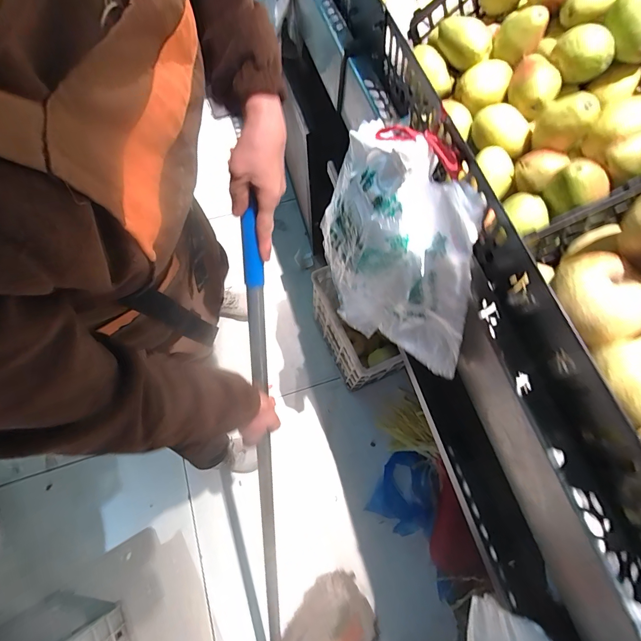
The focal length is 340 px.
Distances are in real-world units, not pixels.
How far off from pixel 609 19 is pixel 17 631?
6.091 ft

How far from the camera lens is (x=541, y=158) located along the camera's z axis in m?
0.417

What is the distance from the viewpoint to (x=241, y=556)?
105.3 centimetres

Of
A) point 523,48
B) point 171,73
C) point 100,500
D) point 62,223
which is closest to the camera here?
point 62,223

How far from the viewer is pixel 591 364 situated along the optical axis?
0.333m

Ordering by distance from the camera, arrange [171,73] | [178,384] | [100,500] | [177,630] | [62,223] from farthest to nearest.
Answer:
1. [100,500]
2. [177,630]
3. [178,384]
4. [171,73]
5. [62,223]

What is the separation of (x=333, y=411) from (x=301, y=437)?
0.467 ft

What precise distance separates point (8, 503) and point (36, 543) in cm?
15.5

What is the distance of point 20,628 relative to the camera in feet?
3.252

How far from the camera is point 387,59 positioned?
575 millimetres

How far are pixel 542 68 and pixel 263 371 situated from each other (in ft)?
1.833

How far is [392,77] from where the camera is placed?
587 mm

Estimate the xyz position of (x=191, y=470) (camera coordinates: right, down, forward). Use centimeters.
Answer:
(-42.0, 49.1, 112.0)

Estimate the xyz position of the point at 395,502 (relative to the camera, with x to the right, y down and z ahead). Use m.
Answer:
(0.241, 0.585, 1.112)

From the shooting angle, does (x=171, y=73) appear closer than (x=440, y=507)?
Yes

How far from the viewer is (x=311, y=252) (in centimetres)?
144.4

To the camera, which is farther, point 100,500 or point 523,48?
point 100,500

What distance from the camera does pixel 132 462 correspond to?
1.104 meters

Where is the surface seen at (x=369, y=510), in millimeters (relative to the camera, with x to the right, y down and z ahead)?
(156, 609, 1110)

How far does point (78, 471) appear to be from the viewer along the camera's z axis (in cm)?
110.7

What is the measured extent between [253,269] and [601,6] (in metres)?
0.547

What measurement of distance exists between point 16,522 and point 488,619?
1353 millimetres

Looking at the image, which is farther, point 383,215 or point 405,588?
point 405,588
